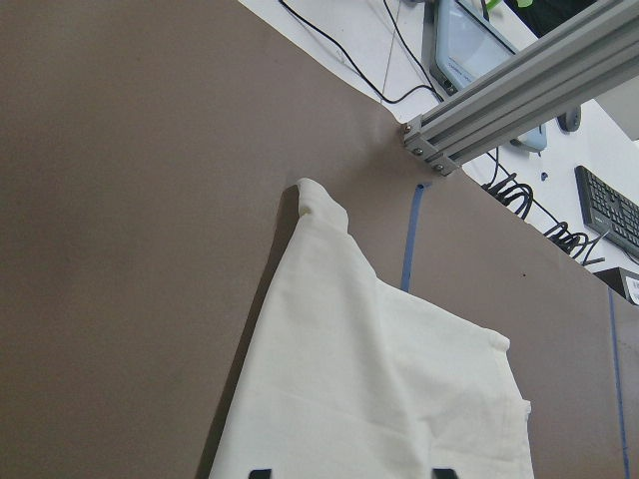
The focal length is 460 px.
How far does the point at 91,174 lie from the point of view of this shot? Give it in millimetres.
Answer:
285 millimetres
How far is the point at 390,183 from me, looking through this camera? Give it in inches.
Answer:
17.8 inches
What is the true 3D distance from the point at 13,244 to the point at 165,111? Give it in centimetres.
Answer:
13.5 centimetres
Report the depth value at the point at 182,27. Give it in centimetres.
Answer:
35.9 centimetres
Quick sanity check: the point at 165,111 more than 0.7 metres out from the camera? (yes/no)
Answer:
No
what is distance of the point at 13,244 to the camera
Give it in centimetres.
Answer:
24.9 centimetres
